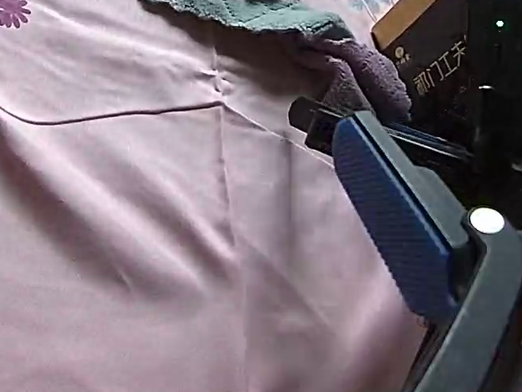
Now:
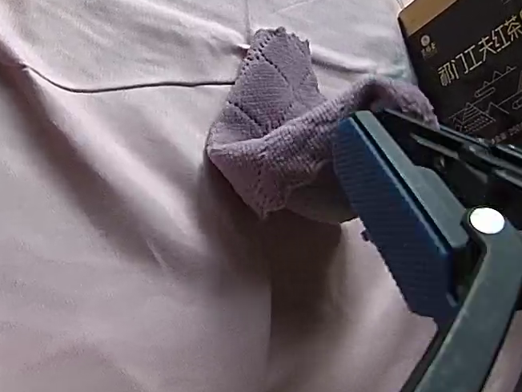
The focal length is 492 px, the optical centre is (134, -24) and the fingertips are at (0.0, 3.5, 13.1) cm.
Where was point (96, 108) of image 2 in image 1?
[59, 140]
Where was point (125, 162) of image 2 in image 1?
[90, 189]
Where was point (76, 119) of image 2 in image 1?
[39, 150]
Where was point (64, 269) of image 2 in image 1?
[34, 293]
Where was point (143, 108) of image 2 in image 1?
[106, 138]
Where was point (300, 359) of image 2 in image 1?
[280, 374]
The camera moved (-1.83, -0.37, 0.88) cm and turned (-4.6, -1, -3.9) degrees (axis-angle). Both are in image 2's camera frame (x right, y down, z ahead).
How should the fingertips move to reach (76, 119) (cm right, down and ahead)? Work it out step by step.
Same point in image 1: (39, 150)
Lens distortion: too large to triangulate
Estimated depth ≈ 20.7 cm
Right of the camera ≈ -2.5 cm
Down from the camera ≈ 6.2 cm
Offset = (right, down, depth) - fingertips = (-2.5, 6.2, 20.7) - (0.0, 3.5, 13.1) = (-2.5, 2.7, 7.6) cm
Between the fingers? no
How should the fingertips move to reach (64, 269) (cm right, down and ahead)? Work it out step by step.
Same point in image 1: (34, 293)
Lens distortion: too large to triangulate
Estimated depth ≈ 16.5 cm
Right of the camera ≈ -2.7 cm
Down from the camera ≈ 11.3 cm
Offset = (right, down, depth) - fingertips = (-2.7, 11.3, 16.5) - (0.0, 3.5, 13.1) = (-2.7, 7.8, 3.4) cm
Between the fingers? no
